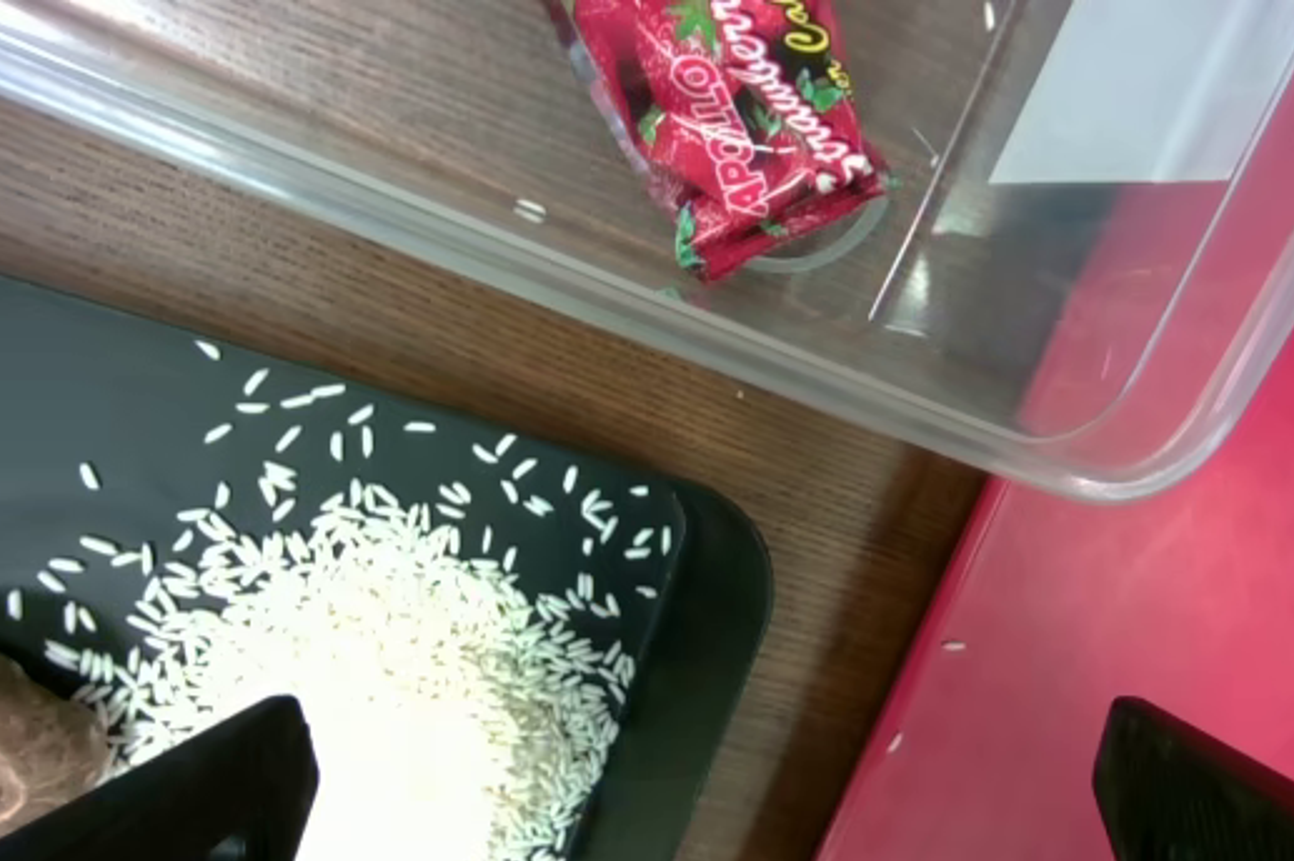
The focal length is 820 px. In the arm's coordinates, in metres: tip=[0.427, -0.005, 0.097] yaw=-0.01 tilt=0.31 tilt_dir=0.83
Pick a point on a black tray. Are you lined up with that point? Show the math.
Black tray: pixel (91, 386)
Going straight down, the gripper lands at: (618, 499)
Offset right in the image ≈ -0.107 m
Offset up in the image ≈ 0.030 m
Image right, in the arm's axes = (cos(yaw), sin(yaw)) = (cos(-0.01), sin(-0.01)) = (1.000, -0.010)
Image up, in the arm's axes = (-sin(yaw), cos(yaw)) = (0.010, 1.000)
Move = offset right * image right + offset up * image up = -0.107 * (1.000, -0.010) + 0.030 * (0.010, 1.000) = (-0.107, 0.031) m
New position = tip + move = (0.427, -0.005) + (-0.107, 0.031) = (0.320, 0.026) m
Distance to move = sqrt((-0.107)^2 + 0.031^2) = 0.111 m
Lined up (within 0.02 m)? 0.111 >= 0.02, so no
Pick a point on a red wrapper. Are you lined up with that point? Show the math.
Red wrapper: pixel (719, 78)
Going straight down, the gripper lands at: (618, 499)
Offset right in the image ≈ 0.017 m
Offset up in the image ≈ 0.088 m
Image right, in the arm's axes = (cos(yaw), sin(yaw)) = (cos(-0.01), sin(-0.01)) = (1.000, -0.010)
Image up, in the arm's axes = (-sin(yaw), cos(yaw)) = (0.010, 1.000)
Move = offset right * image right + offset up * image up = 0.017 * (1.000, -0.010) + 0.088 * (0.010, 1.000) = (0.018, 0.088) m
New position = tip + move = (0.427, -0.005) + (0.018, 0.088) = (0.445, 0.083) m
Distance to move = sqrt(0.018^2 + 0.088^2) = 0.090 m
Lined up (within 0.02 m)? 0.090 >= 0.02, so no
